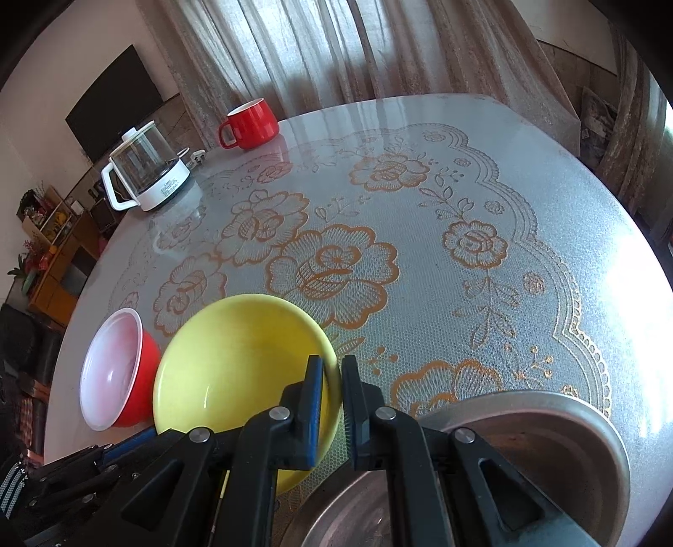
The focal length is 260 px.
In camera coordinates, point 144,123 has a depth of 122 cm.
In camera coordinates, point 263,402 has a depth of 15 cm.
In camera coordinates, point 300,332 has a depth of 14 cm.
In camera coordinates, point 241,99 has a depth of 118 cm.
